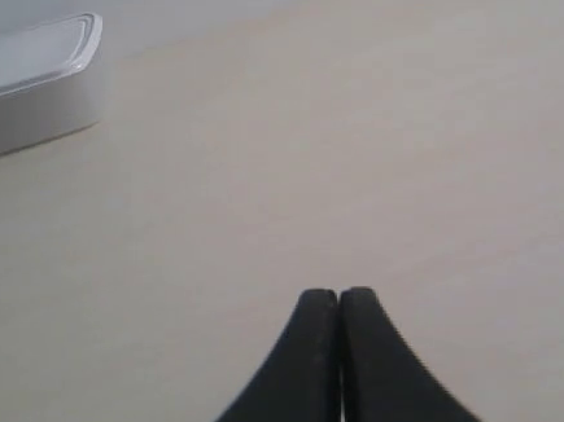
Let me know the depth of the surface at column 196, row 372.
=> 0.343 m.
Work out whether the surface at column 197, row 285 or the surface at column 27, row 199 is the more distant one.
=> The surface at column 27, row 199.
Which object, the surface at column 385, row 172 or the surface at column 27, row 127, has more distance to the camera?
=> The surface at column 27, row 127.
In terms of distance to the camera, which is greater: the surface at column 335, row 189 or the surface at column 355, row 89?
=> The surface at column 355, row 89.
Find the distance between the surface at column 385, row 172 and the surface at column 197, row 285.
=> 0.140 m.
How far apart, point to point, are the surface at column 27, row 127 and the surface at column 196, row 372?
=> 0.333 m.
